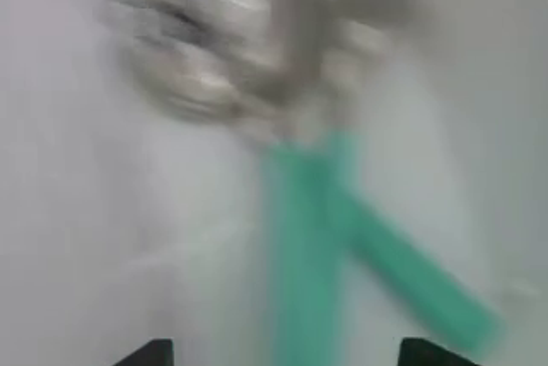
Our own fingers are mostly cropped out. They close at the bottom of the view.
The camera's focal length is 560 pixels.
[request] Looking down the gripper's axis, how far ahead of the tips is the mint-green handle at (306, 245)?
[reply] Something like 11.9 centimeters.
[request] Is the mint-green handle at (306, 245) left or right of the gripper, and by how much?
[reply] 2.0 centimeters right, roughly.
